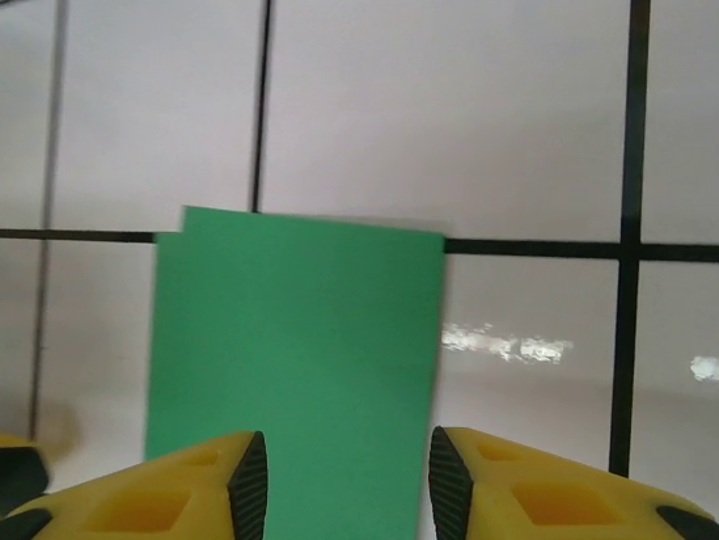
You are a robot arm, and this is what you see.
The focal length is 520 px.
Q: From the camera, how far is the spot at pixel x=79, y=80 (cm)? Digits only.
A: 19.1
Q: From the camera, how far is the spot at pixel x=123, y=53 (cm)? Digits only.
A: 18.1
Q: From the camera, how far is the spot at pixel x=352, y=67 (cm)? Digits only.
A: 14.3
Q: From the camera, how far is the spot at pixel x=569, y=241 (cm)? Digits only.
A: 11.9
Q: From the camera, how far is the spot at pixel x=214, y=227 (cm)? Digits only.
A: 16.1
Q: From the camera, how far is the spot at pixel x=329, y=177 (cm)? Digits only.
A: 14.5
